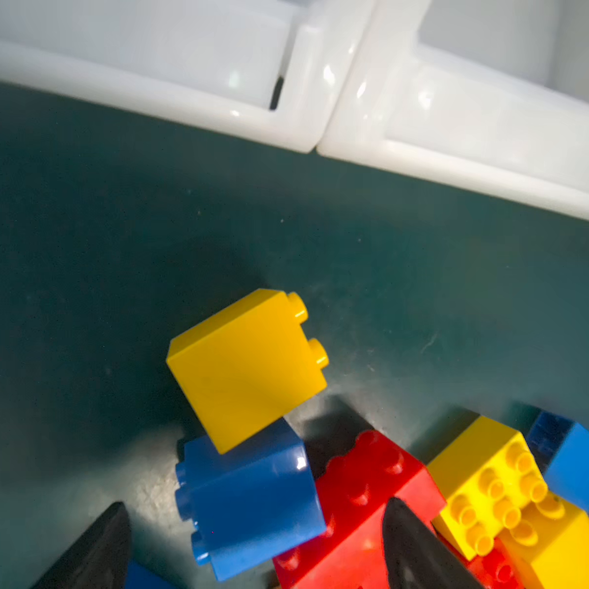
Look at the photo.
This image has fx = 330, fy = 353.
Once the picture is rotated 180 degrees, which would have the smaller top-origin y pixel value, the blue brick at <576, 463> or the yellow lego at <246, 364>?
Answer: The blue brick.
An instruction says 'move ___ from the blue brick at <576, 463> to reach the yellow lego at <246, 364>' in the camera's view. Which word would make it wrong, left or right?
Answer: Right.
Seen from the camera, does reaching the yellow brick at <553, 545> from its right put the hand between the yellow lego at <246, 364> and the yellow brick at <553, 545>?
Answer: No.
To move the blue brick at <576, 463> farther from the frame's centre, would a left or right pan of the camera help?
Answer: Left.
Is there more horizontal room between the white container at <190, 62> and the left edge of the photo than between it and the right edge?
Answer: No.
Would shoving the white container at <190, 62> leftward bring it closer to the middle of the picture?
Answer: No.
